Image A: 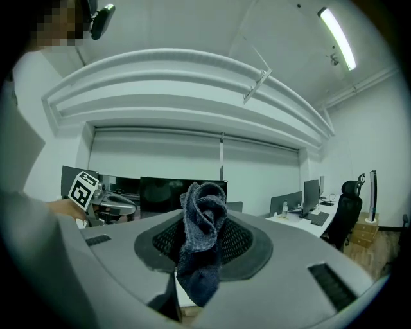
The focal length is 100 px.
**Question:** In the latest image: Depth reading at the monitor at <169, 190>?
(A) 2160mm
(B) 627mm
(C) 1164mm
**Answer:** B

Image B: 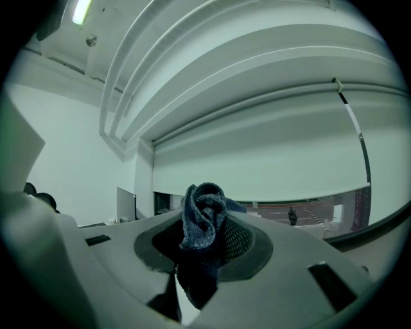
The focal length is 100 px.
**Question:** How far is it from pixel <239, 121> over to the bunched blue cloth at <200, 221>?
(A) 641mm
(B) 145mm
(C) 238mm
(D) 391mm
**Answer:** A

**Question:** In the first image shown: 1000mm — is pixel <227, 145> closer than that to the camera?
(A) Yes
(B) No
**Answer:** B

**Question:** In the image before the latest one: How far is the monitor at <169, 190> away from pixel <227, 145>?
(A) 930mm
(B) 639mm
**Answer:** A

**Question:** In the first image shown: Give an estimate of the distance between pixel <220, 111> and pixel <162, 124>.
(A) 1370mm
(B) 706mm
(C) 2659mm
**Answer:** B

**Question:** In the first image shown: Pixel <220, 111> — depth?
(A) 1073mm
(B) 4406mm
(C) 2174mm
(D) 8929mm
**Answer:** A

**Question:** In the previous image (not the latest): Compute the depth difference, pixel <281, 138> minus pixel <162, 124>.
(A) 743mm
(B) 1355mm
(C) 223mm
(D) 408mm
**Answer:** C

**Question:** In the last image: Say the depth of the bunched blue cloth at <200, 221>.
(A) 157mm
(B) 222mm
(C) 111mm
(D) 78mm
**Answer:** D

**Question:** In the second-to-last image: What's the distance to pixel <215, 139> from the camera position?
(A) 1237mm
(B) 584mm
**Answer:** A

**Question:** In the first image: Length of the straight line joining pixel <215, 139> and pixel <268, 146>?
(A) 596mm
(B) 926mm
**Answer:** B

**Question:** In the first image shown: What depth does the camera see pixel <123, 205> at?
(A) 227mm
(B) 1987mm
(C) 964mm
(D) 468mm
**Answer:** A

